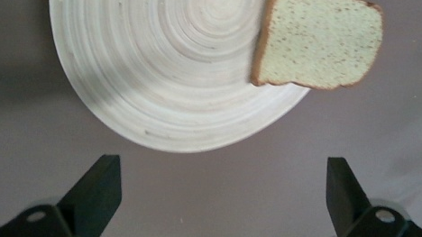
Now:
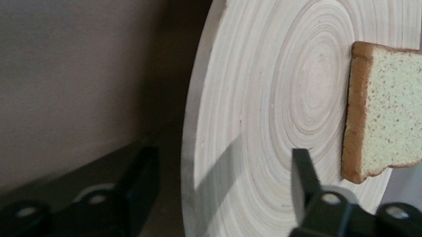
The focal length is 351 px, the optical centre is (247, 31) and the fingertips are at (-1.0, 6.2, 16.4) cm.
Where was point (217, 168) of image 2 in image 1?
[88, 22]
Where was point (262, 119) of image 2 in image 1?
[149, 10]
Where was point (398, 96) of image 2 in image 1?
[308, 27]
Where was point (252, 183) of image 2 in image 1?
[137, 48]
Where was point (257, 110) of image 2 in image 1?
[142, 2]
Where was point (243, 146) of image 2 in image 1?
[125, 21]
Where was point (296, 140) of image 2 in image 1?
[193, 36]
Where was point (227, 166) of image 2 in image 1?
[102, 26]
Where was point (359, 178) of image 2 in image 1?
[257, 82]
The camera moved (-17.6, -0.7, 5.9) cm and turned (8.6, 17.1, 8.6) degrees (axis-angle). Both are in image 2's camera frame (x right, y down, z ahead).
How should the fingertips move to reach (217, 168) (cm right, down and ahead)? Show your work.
Same point in image 1: (88, 22)
Lens distortion: small
With the camera's turn undone = (88, 22) rotated by (-8.6, -17.1, -8.6) degrees = (-62, 118)
Disparity in x = -62 - 217 = -279 px
Pixels from centre = -62 - 247 = -309 px
Depth = (focal length × move right - pixels from centre × move ahead) / disparity = (351 × (-17.6) - (-309) × 5.9) / (-279) = (-6177.6 - (-1823.1)) / (-279) = -4354.5 / (-279) = 15.6 cm
Right of the camera = (x - centre x) × depth / focal length = (217 - 247) × 15.6 / 351 = -1.3 cm
Down from the camera = (y - centre y) × depth / focal length = (168 - 31) × 15.6 / 351 = 6.1 cm
Offset = (right, down, depth) - fingertips = (-1.3, 6.1, 15.6) - (-1.0, 6.2, 16.4) = (-0.3, -0.1, -0.8) cm
Between the fingers? yes
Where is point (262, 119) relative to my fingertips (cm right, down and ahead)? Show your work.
Same point in image 1: (149, 10)
Lens distortion: small
With the camera's turn undone = (149, 10) rotated by (-8.6, -17.1, -8.6) degrees = (23, 90)
Disparity in x = 23 - 262 = -239 px
Pixels from centre = 23 - 247 = -224 px
Depth = (focal length × move right - pixels from centre × move ahead) / disparity = (351 × (-17.6) - (-224) × 5.9) / (-239) = (-6177.6 - (-1321.6)) / (-239) = -4856 / (-239) = 20.3 cm
Right of the camera = (x - centre x) × depth / focal length = (262 - 247) × 20.3 / 351 = 0.9 cm
Down from the camera = (y - centre y) × depth / focal length = (119 - 31) × 20.3 / 351 = 5.1 cm
Offset = (right, down, depth) - fingertips = (0.9, 5.1, 20.3) - (-1.0, 6.2, 16.4) = (1.9, -1.1, 3.9) cm
Between the fingers? no
